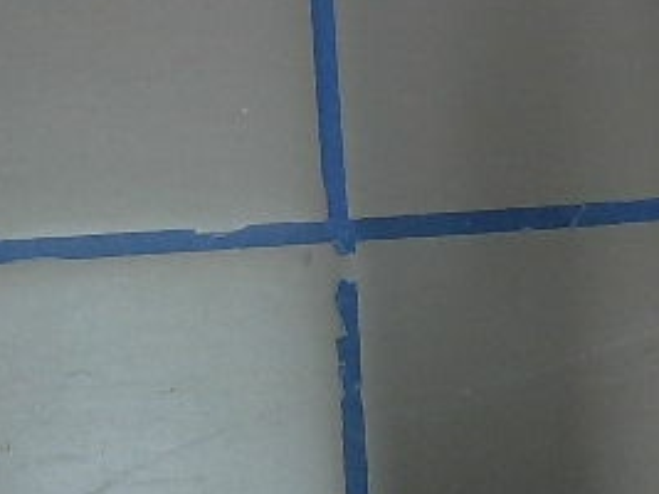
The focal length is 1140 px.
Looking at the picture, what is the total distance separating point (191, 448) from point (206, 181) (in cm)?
11.8

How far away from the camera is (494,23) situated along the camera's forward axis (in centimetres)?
50.2

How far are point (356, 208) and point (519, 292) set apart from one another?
3.19 inches

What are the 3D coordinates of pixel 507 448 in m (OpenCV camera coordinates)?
(0.079, 0.089, 0.508)

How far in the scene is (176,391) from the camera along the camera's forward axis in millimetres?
506

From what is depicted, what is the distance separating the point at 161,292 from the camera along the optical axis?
50.5 centimetres

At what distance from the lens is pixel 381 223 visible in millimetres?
504

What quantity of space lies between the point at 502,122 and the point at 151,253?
0.17 meters

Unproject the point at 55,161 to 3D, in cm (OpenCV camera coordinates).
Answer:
(-12.0, -3.7, 50.2)

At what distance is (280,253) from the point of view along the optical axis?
19.86 inches

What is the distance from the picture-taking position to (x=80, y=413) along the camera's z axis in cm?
50.6

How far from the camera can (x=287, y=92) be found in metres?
0.50

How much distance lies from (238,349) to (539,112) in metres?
0.17

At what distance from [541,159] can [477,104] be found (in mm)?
37

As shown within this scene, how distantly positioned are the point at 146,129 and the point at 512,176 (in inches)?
6.37

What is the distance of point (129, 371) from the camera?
50.6 cm

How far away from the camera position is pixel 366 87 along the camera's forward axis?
1.648 ft

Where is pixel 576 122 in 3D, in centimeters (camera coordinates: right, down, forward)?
(10.9, -5.5, 50.3)
